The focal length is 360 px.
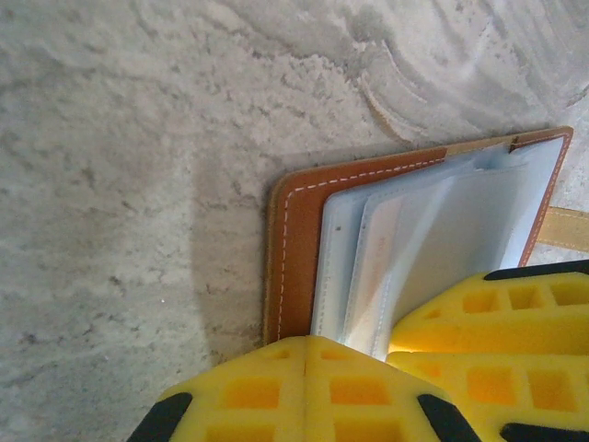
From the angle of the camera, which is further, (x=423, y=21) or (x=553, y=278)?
(x=553, y=278)

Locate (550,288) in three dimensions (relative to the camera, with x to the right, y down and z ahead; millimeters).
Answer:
(74, 20, 105)

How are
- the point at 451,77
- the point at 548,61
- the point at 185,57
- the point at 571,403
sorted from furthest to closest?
the point at 548,61, the point at 451,77, the point at 571,403, the point at 185,57

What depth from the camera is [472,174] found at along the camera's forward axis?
11.6cm

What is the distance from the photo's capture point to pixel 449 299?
0.383 feet

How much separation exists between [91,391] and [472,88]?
0.392 ft

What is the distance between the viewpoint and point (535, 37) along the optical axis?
117mm

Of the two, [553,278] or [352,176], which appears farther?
[553,278]

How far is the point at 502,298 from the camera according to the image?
10.8cm

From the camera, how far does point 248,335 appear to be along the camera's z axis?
8.4 centimetres

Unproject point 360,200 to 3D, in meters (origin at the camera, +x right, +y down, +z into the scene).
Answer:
(0.014, -0.005, 0.084)

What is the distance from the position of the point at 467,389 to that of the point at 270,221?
6.4cm

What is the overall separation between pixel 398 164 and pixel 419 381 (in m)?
0.049

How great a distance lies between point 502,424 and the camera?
0.245ft

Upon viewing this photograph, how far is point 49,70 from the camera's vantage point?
1.71 inches

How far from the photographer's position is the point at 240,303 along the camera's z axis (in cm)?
7.9

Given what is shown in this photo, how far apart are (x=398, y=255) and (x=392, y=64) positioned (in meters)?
0.051

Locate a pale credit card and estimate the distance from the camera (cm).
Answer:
(379, 253), 9.6 cm
